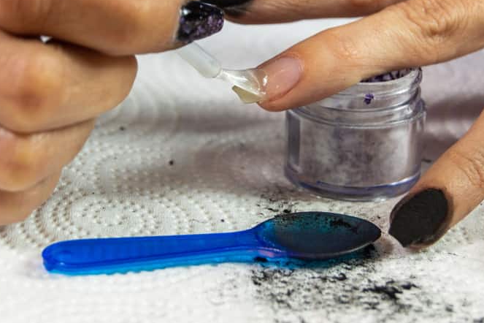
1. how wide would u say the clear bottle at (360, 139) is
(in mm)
approximately 41 mm
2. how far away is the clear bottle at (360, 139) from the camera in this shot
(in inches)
approximately 12.7 in
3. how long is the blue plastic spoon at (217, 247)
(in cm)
approximately 8.2 cm
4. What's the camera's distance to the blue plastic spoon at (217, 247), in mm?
approximately 294 mm
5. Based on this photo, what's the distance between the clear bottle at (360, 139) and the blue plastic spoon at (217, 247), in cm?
approximately 5.3 cm
